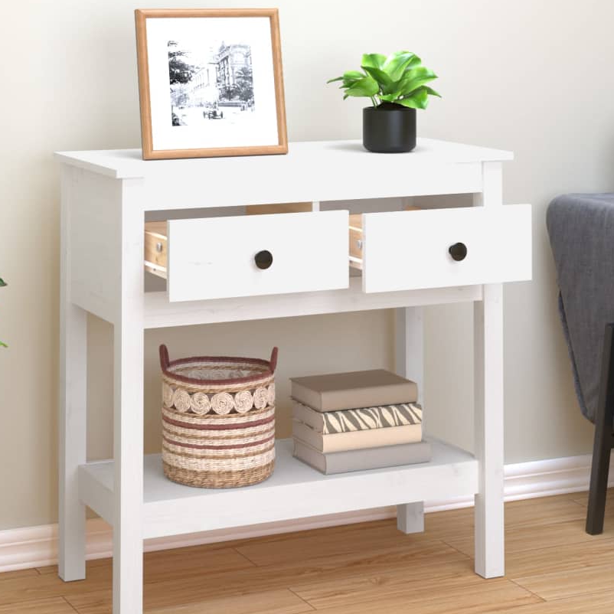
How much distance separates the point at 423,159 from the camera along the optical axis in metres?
2.10

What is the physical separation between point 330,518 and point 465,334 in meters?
0.48

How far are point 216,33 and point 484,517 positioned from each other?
96 cm

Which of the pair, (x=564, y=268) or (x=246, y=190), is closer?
(x=246, y=190)

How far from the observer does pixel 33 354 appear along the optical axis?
87.9 inches

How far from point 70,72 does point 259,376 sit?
24.9 inches

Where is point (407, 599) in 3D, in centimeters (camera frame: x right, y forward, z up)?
(17, 213, -50)

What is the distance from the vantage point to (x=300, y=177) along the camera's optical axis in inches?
78.7

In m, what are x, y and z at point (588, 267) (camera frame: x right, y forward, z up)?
(0.55, 2.46, 0.08)

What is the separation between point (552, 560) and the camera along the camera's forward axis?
232 centimetres

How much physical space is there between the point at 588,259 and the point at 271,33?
31.1 inches

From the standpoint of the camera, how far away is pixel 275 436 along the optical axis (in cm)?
246

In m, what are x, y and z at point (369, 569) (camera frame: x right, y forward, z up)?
(0.11, 2.27, -0.48)

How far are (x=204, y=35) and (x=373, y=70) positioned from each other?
30 centimetres

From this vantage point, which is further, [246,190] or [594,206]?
[594,206]

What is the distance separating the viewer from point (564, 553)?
235 centimetres

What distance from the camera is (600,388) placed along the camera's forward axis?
2.44 m

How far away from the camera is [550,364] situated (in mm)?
2696

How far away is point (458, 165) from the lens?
6.93 ft

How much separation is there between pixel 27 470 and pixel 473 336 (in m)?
0.90

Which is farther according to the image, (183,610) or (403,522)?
(403,522)
